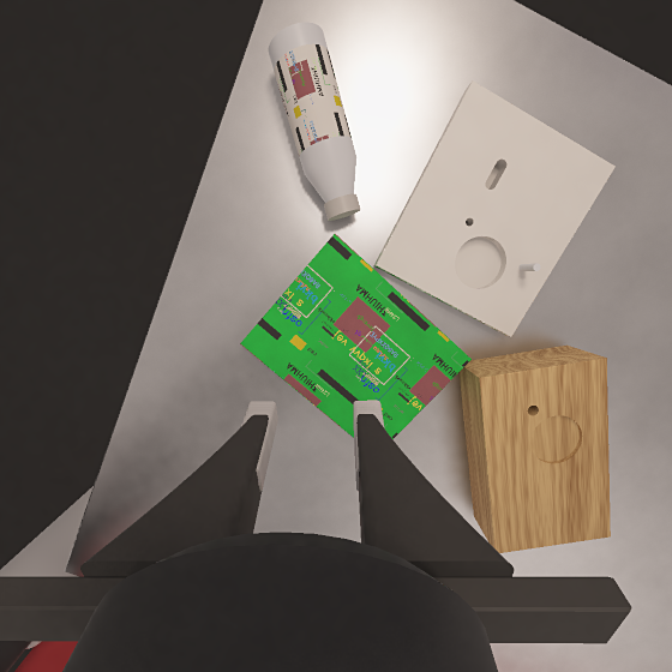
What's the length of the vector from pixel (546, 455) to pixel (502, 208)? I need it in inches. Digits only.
9.0
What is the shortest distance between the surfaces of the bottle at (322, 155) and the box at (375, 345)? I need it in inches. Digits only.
0.5
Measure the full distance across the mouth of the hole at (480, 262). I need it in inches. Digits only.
1.9
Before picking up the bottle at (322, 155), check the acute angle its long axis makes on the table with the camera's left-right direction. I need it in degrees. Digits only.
73
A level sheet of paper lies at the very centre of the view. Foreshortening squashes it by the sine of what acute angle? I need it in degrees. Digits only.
79
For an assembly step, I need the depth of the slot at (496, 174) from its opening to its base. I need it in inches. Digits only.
0.6
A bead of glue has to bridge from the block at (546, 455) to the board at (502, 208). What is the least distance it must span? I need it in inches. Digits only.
0.9
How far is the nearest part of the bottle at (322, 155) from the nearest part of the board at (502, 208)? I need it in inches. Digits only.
1.4
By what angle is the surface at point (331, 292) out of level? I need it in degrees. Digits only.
0
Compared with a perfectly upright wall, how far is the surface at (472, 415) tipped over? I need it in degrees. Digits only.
0
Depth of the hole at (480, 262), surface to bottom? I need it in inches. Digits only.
0.4
